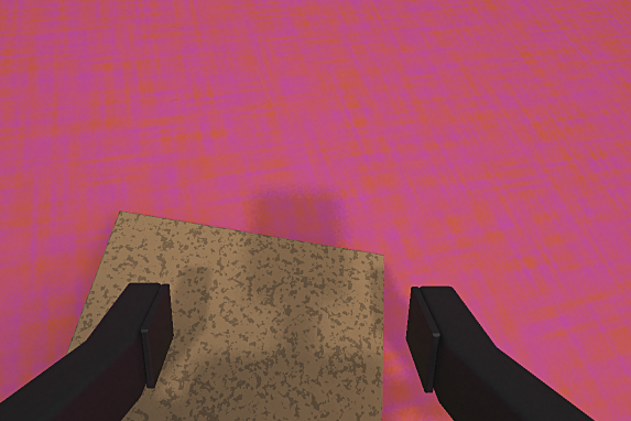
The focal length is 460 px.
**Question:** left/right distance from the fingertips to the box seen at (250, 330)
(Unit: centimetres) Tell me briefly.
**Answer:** 1.6 cm left or so.

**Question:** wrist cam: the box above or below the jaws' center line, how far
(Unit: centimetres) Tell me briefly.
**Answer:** Target offset 4.5 cm down.

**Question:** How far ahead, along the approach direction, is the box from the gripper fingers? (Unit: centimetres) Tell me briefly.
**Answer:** About 4.9 cm along the axis.

